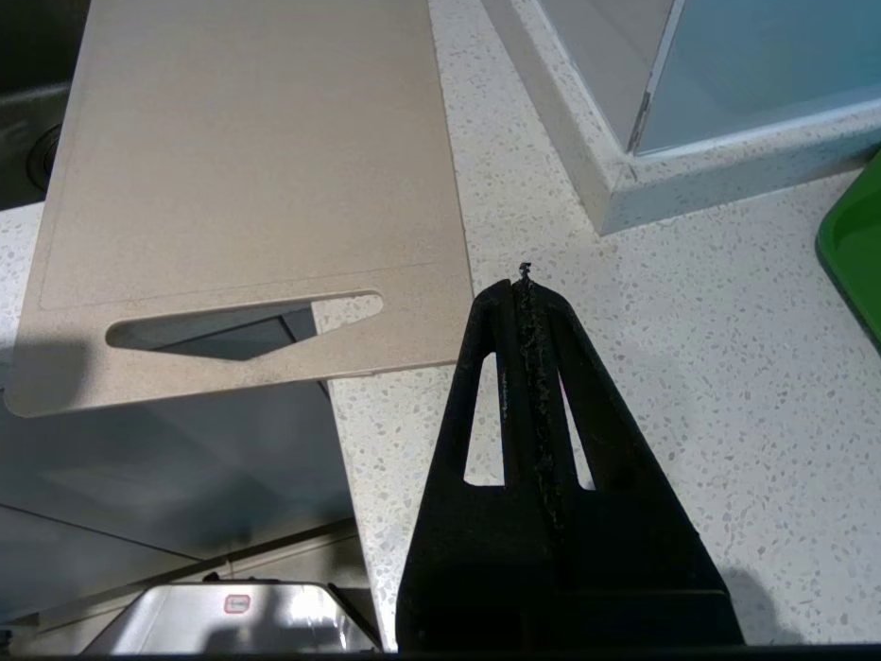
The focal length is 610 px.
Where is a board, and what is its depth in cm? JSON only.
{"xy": [252, 169], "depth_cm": 38.4}
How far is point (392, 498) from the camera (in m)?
0.29
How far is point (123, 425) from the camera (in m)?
0.46
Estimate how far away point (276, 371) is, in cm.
32.5
